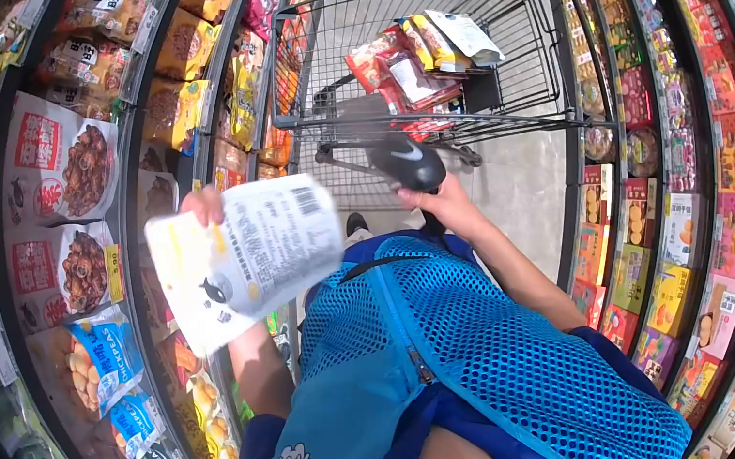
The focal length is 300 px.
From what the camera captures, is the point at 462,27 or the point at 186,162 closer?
the point at 186,162

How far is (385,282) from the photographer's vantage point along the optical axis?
0.308 m

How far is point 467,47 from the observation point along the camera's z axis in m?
0.618

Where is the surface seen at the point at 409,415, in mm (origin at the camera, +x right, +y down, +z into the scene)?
(26, 127, 171)

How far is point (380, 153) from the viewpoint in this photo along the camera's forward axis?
1.278ft

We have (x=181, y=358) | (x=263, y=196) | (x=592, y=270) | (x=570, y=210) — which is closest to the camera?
(x=263, y=196)

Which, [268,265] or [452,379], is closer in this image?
[452,379]

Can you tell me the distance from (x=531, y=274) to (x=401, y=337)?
22.4 centimetres

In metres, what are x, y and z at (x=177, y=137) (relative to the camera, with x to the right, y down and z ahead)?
(-0.434, -0.199, 0.545)

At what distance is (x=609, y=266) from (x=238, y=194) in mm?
1436

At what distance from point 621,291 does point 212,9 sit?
1.768 m

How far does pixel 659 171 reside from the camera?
706 millimetres

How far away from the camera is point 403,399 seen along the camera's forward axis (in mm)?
187

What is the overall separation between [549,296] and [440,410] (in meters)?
0.271

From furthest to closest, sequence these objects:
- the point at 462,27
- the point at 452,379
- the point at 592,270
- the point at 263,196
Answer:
the point at 592,270, the point at 462,27, the point at 263,196, the point at 452,379

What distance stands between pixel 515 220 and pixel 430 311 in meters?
1.313

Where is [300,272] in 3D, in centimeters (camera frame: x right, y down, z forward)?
(-8.6, 5.5, 37.0)

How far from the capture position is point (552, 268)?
1.273 meters

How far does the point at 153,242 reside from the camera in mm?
271

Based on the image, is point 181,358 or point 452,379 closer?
point 452,379

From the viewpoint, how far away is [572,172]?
1255mm

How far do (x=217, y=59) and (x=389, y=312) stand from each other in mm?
708

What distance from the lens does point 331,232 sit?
39.5 centimetres
